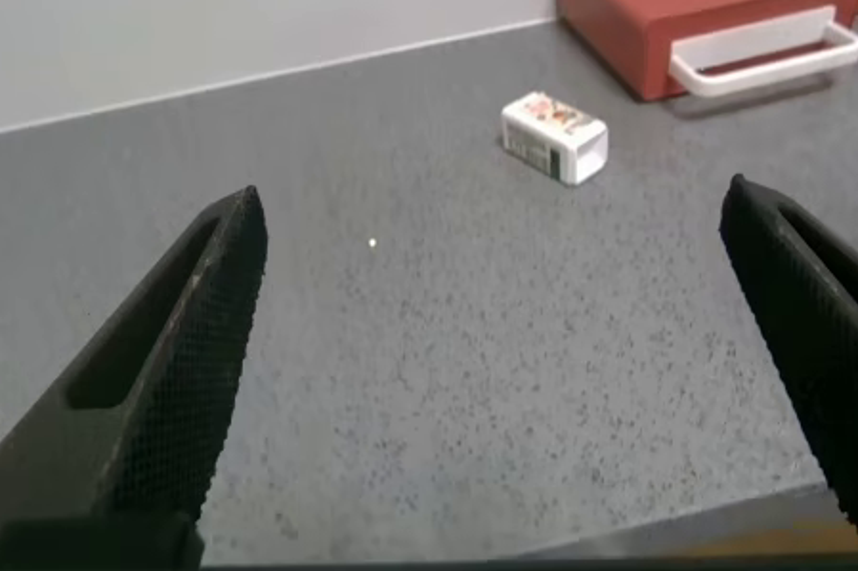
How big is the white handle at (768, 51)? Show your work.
True span ≈ 15.6 cm
Edge pixels: (671, 74), (854, 32)
Apparent span = √((854 - 671)² + (74 - 32)²) = 188 px
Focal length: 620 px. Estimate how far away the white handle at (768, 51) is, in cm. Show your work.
Depth = focal length × true span / apparent span = 620 × 15.6 / 188 = 51.4 cm
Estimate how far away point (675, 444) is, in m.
0.31
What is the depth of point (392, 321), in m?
0.40
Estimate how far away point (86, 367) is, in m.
0.08
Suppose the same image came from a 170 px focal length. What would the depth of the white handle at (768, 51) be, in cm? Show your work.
Depth = focal length × true span / apparent span = 170 × 15.6 / 188 = 14.1 cm
